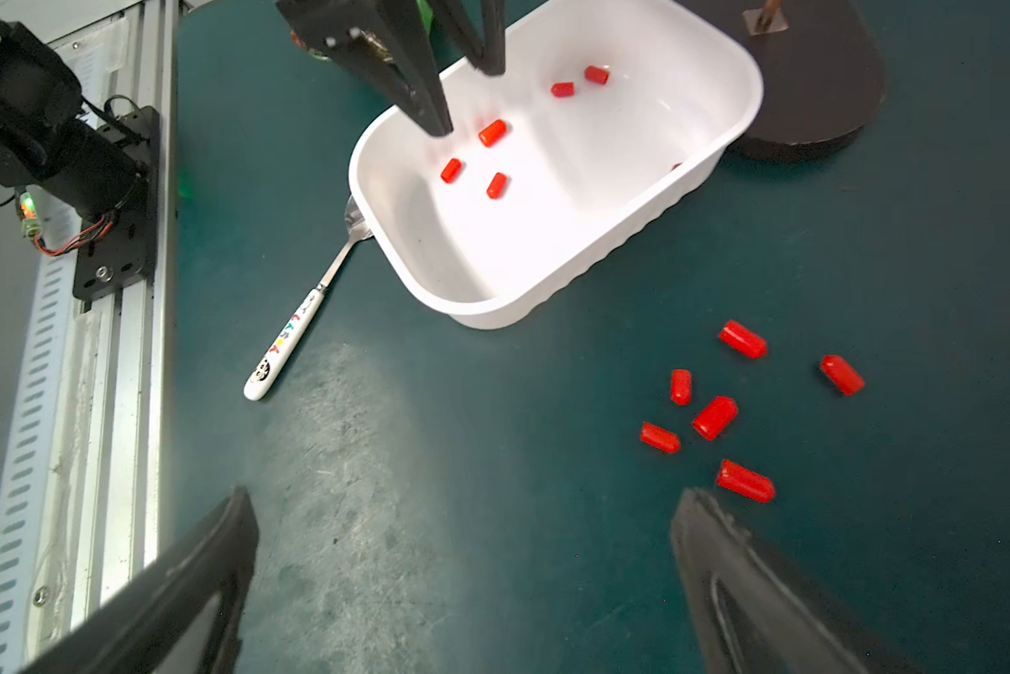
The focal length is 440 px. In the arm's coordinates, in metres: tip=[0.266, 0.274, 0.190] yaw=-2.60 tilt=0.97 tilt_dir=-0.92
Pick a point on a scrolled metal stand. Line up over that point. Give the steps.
Scrolled metal stand: at (804, 39)
Going straight down, the gripper lands at: (508, 530)
Offset right in the picture ≈ 0.239 m
Offset up in the picture ≈ 0.302 m
Picture right, in the arm's axes = (cos(yaw), sin(yaw)) = (cos(-2.60), sin(-2.60)) = (-0.857, -0.516)
Picture up, in the arm's axes = (-sin(yaw), cos(yaw)) = (0.516, -0.857)
Move = offset right * picture right + offset up * picture up = 0.239 * (-0.857, -0.516) + 0.302 * (0.516, -0.857) = (-0.049, -0.382) m
Target = tip + move = (0.266, 0.274) + (-0.049, -0.382) = (0.217, -0.108) m
Distance to move = sqrt((-0.049)^2 + (-0.382)^2) = 0.385 m
Lined up already (within 0.02 m)? 0.385 >= 0.02, so no
